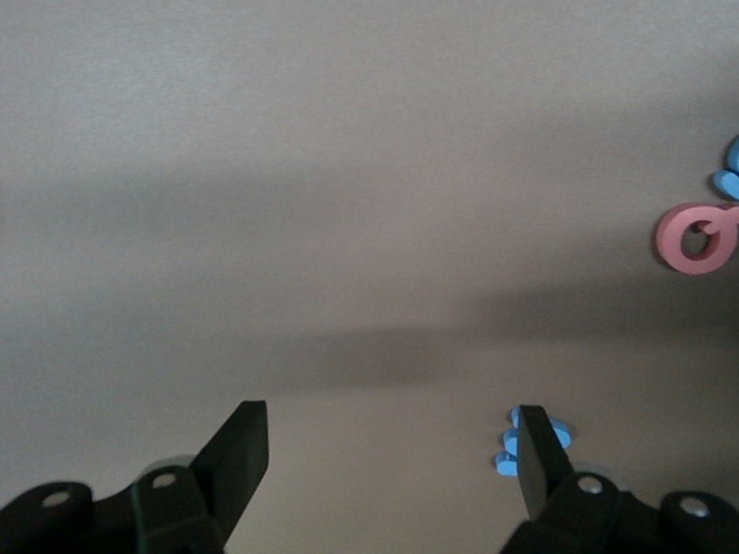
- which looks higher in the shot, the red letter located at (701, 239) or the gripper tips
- The red letter located at (701, 239).
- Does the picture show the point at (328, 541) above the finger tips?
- No.
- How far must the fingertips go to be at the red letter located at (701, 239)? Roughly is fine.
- 17 cm.
